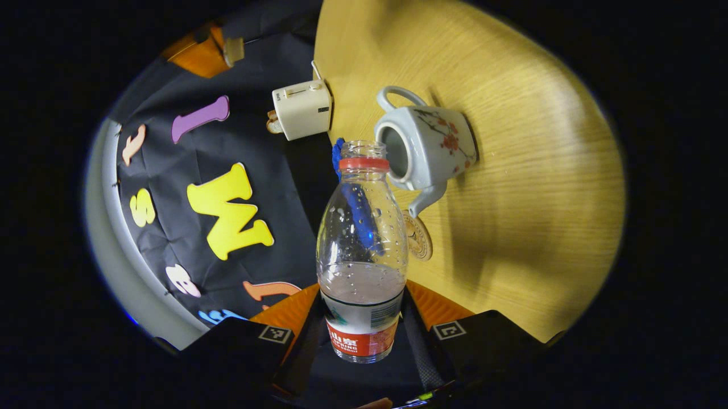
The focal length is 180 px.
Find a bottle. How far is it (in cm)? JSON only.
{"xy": [362, 237], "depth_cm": 9.4}
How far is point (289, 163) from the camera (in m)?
0.55
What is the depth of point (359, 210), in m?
0.10
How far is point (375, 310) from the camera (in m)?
0.09
